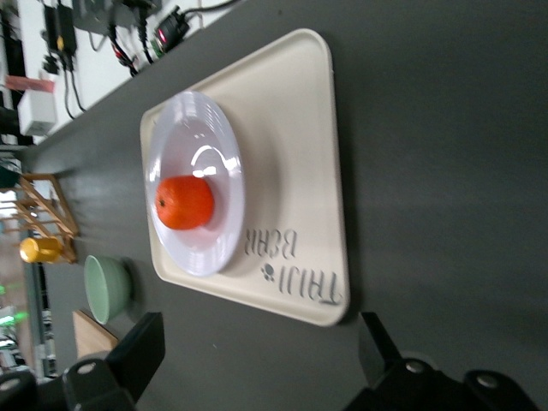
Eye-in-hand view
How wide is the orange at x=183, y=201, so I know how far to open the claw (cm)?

Best guess: 7.0 cm.

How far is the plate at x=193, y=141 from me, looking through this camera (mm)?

441 mm from the camera.

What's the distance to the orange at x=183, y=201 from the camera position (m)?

Roughly 0.388 m.

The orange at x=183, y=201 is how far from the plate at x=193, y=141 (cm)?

9.7 cm or so.

